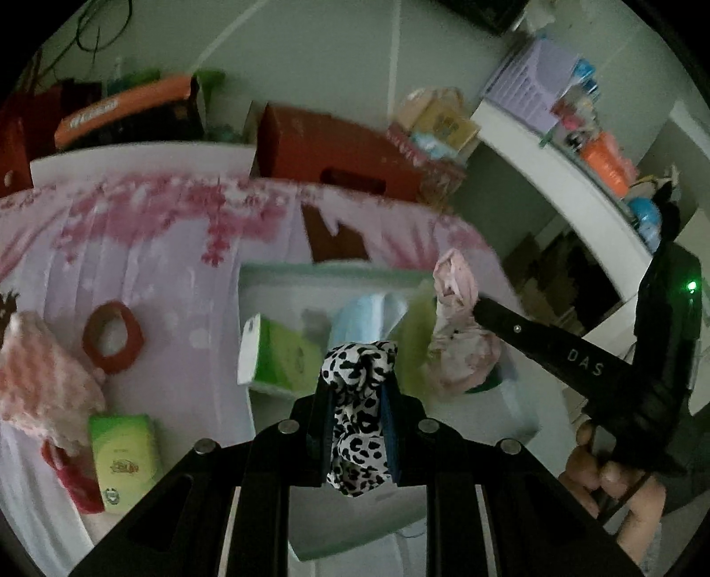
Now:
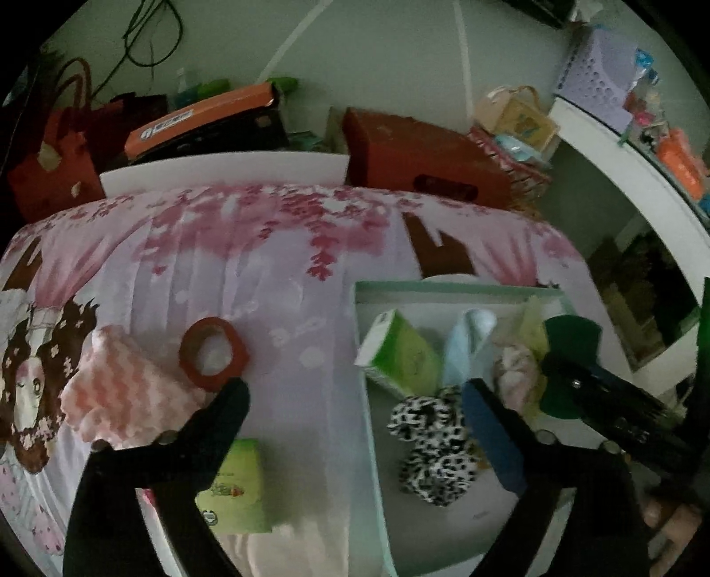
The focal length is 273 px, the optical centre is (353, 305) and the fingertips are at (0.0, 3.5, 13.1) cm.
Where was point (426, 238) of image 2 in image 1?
[322, 227]
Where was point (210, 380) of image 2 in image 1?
[108, 361]
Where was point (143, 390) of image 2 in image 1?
[51, 370]
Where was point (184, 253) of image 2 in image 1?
[93, 242]
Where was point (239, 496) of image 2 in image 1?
[135, 473]
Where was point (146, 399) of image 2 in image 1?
[53, 378]
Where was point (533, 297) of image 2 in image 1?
[425, 281]
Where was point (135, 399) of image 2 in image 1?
[44, 379]
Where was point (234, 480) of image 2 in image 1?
[128, 457]
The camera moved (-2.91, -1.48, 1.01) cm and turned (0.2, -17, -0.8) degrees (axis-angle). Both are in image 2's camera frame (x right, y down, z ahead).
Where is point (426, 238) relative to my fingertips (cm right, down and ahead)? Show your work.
Match in image 1: (322, 227)
Lens distortion: too large to triangulate
Depth by eye ≈ 32.9 cm
Right of the camera ≈ 9.1 cm
Down from the camera ≈ -8.5 cm
Offset = (right, down, depth) − fingertips = (9.1, -8.5, 32.9) − (0.0, 3.5, 13.1) = (9.1, -12.0, 19.8) cm
Would the fingertips close on that exact spot? no
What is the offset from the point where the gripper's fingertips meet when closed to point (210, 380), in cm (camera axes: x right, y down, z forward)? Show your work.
Match in image 1: (108, 361)
Lens distortion: too large to triangulate
Depth by eye ≈ 17.1 cm
Right of the camera ≈ -10.3 cm
Down from the camera ≈ 5.3 cm
Offset = (right, down, depth) − fingertips = (-10.3, 5.3, 17.1) − (0.0, 3.5, 13.1) = (-10.3, 1.8, 4.0) cm
Would the fingertips close on that exact spot? no
